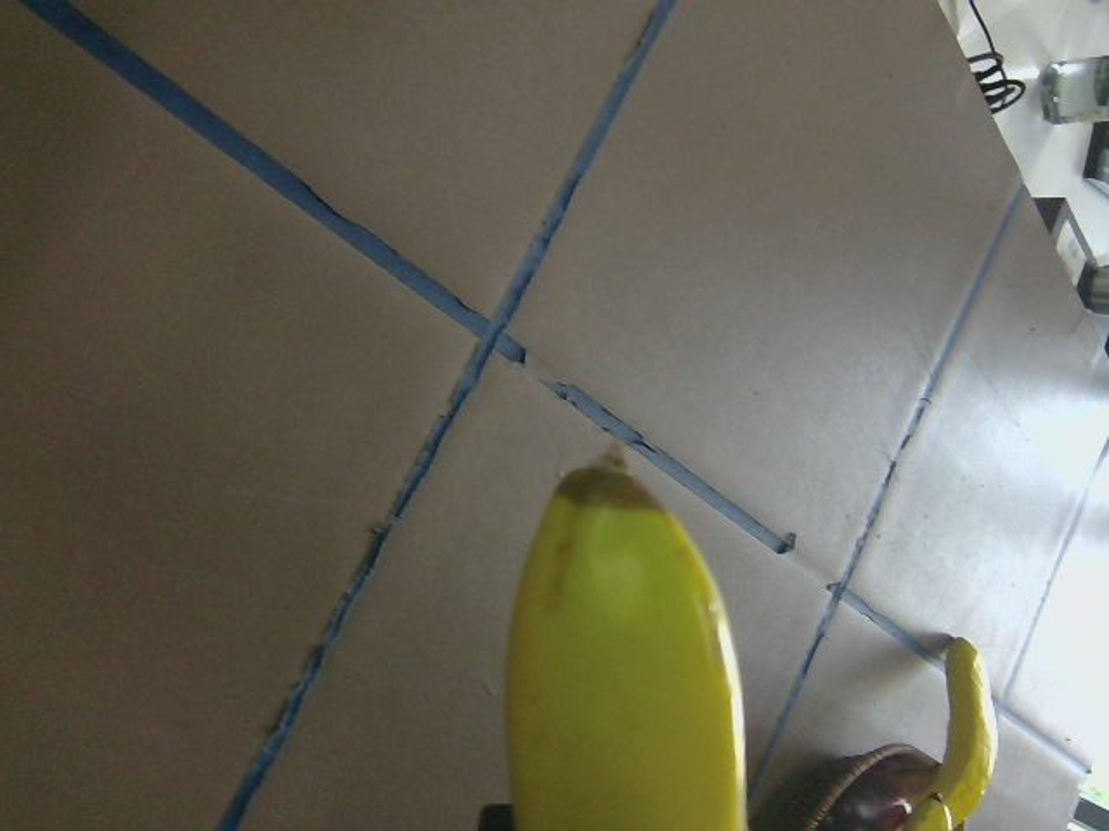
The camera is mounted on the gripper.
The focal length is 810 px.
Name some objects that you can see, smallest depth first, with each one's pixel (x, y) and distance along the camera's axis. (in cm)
- yellow banana: [624, 705], 12.7 cm
- brown wicker bowl: [804, 800], 63.6 cm
- yellow banana: [962, 779], 67.7 cm

